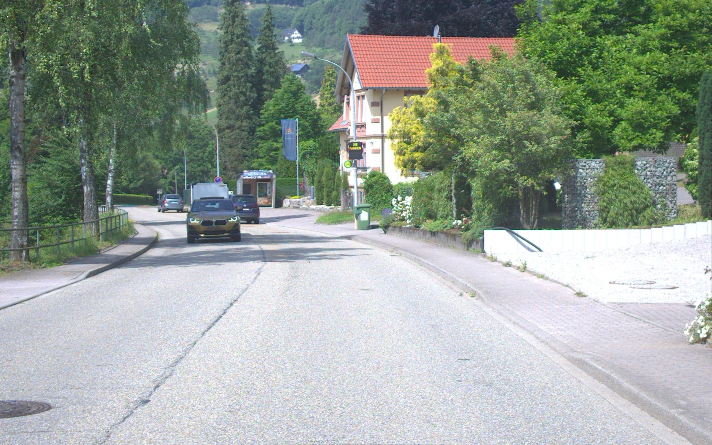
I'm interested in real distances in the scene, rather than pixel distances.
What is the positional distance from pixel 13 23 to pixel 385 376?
17.3 metres

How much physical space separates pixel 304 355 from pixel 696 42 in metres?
28.7

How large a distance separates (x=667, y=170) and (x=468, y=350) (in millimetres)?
18350

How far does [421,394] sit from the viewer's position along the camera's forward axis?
9.95 m

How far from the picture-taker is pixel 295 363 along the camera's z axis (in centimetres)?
1177

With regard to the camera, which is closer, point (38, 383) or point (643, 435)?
point (643, 435)

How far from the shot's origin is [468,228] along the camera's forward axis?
3676cm

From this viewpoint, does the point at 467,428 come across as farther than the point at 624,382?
No

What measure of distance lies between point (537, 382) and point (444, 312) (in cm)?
630

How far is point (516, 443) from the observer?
8.12 meters

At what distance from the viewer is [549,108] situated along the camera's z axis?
99.6ft

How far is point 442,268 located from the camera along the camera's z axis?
1059 inches

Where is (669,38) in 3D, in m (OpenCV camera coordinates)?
(9.58, -5.39, 38.46)

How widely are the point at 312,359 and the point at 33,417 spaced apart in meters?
3.58

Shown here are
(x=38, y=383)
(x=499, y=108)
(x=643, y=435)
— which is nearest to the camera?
(x=643, y=435)

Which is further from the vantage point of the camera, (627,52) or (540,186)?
(627,52)

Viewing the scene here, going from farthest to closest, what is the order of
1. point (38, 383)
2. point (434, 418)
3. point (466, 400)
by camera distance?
1. point (38, 383)
2. point (466, 400)
3. point (434, 418)

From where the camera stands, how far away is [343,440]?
8129mm

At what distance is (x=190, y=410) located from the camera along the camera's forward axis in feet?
30.2

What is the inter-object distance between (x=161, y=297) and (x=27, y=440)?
11.8 meters

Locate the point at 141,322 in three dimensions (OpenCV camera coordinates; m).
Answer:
(-2.65, 1.29, 15.87)

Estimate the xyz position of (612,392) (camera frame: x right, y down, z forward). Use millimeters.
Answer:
(2086, 1399, 10234)

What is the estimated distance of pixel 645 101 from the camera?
37.9 meters
